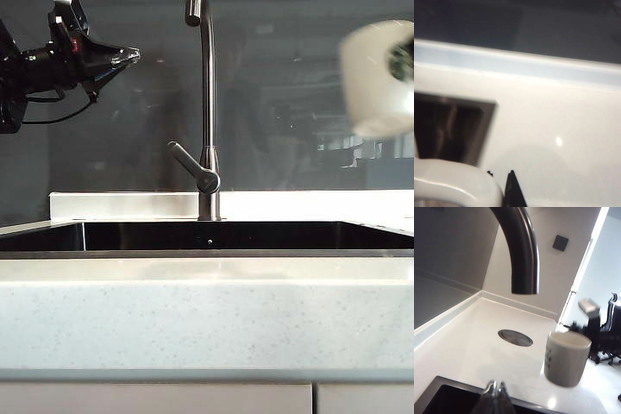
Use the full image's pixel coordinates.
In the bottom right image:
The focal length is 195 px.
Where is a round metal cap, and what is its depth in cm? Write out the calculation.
Position in the image: (515, 337)
Edges: (498, 331), (532, 344)
Size in pixels = √((532 - 498)² + (344 - 331)²) = 36 px
Real size ≈ 16.7 cm
Distance = focal length × real size / size in pixels = 195 × 16.7 / 36 = 90.5 cm
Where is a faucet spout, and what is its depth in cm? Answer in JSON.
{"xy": [522, 249], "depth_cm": 14.6}
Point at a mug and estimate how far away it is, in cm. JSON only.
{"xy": [566, 358], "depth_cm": 37.5}
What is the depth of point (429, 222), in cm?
48.4
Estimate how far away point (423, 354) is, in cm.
55.8
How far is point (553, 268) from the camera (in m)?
1.365
